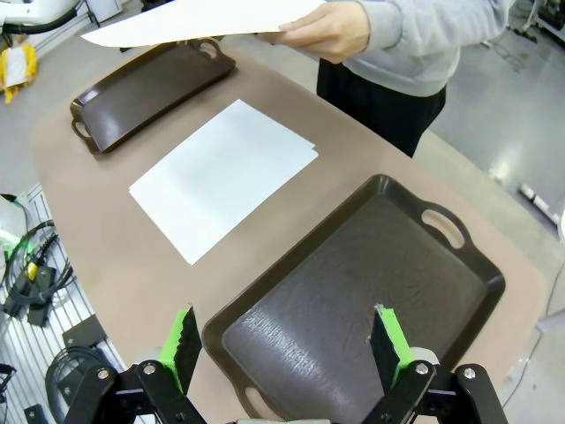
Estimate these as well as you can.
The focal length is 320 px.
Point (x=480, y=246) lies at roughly 467 millimetres from the camera.
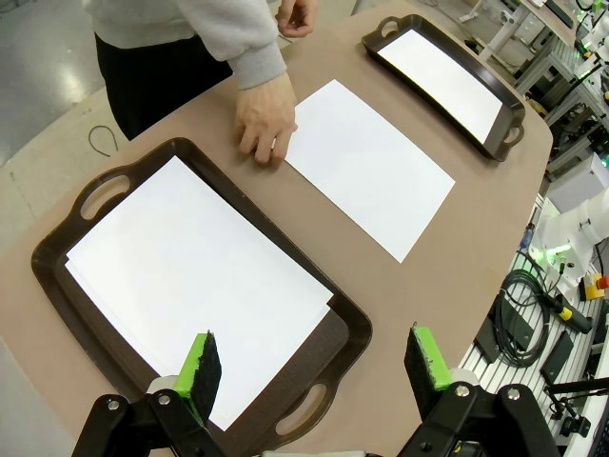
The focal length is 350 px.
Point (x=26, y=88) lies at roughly 1404 millimetres from the camera.
